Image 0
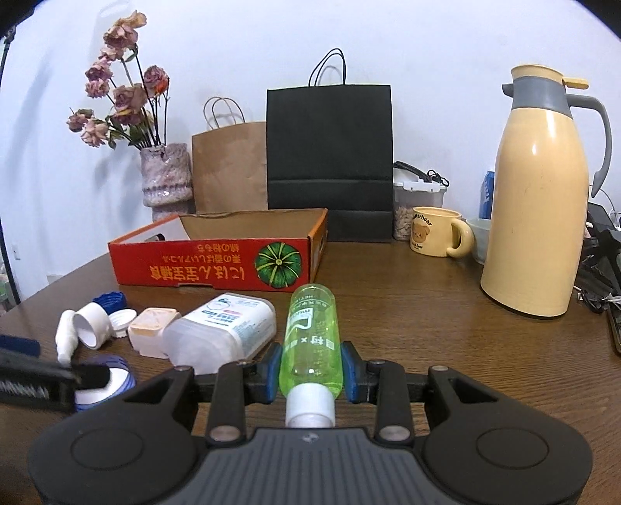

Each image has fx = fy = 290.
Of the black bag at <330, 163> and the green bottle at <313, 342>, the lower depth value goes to the green bottle.
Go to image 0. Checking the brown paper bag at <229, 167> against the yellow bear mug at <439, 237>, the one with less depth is the yellow bear mug.
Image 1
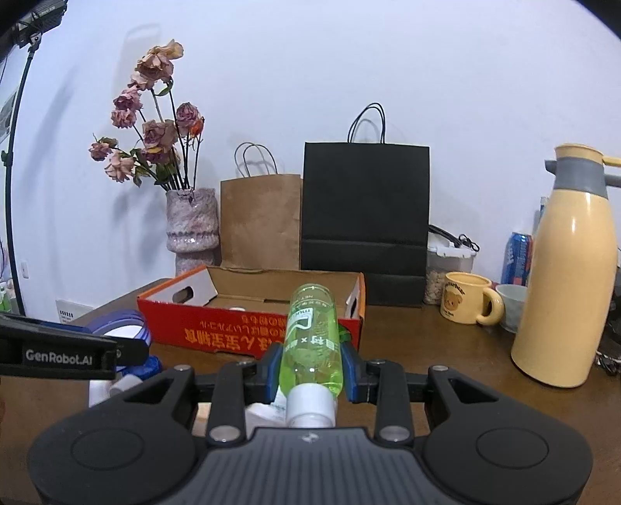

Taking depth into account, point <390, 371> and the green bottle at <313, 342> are 2 inches apart.
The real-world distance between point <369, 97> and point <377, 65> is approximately 4 inches.
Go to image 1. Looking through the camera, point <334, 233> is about 22 inches away.
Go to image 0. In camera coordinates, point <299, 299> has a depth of 7 inches.
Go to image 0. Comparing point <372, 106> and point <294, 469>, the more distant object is point <372, 106>.
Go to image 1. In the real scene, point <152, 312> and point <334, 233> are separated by 14 inches, point to point.
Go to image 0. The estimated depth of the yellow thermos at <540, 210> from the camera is 9 inches.
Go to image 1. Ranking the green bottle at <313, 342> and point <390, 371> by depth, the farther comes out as the green bottle at <313, 342>.
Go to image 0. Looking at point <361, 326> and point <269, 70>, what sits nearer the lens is point <361, 326>.
